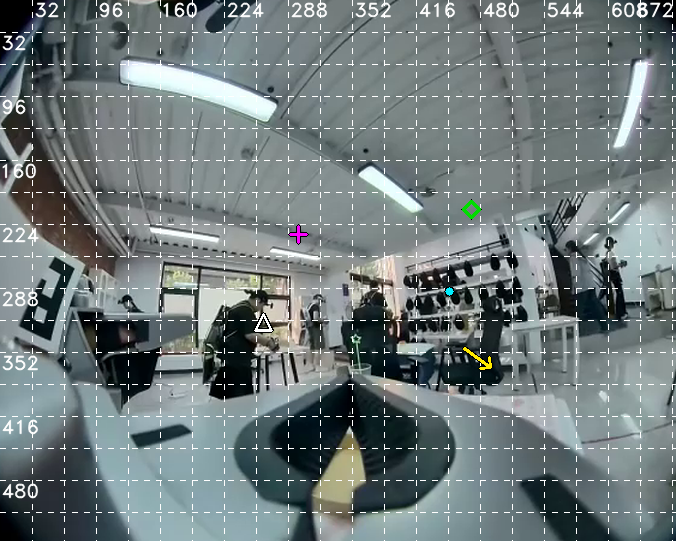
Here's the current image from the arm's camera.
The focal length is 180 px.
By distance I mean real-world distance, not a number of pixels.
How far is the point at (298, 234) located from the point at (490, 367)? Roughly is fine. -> 4.0 meters.
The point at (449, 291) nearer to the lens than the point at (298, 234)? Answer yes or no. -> Yes.
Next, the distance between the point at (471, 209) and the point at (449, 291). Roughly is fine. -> 1.8 meters.
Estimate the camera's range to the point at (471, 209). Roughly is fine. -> 3.1 meters.
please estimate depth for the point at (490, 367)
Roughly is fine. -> 1.2 meters.
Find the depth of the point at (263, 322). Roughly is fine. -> 5.2 meters.
